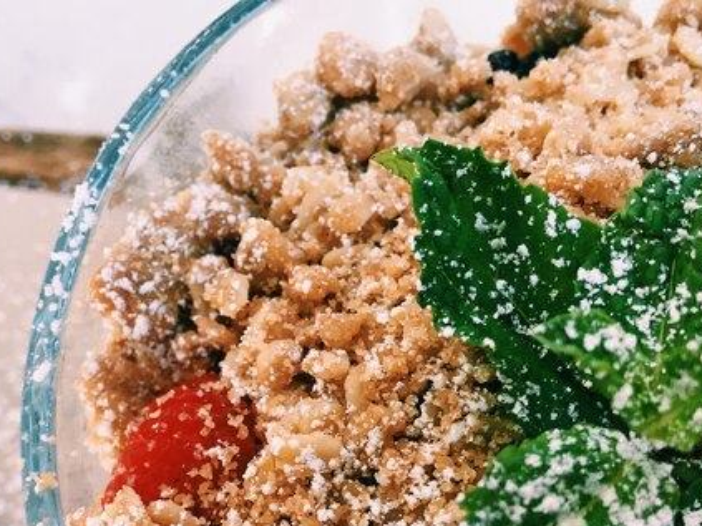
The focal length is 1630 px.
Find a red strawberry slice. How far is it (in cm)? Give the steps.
Position in the image: (186, 443)
Edge pixels: (105, 498), (248, 405)
Size in pixels = sqrt((248 - 105)^2 + (498 - 405)^2) = 171 px
True size: about 2.3 cm
Depth = focal length * true size / size in pixels = 1630 * 2.3 / 171 = 21.9 cm
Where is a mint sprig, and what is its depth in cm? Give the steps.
Position in the image: (502, 274)
Edge pixels: (438, 141), (571, 423)
Size in pixels = sqrt((571 - 438)^2 + (423 - 141)^2) = 312 px
True size: about 3.8 cm
Depth = focal length * true size / size in pixels = 1630 * 3.8 / 312 = 19.9 cm
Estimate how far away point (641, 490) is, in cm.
19.2
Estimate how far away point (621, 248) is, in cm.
19.6
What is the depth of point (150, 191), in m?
0.246
